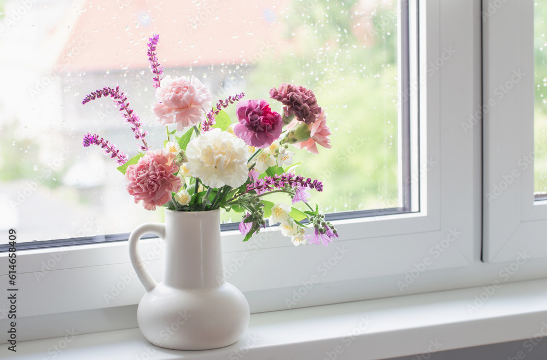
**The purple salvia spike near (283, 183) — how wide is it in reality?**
1.9 centimetres

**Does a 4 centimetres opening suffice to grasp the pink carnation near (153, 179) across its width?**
nope

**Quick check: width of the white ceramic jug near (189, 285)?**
12.9 centimetres

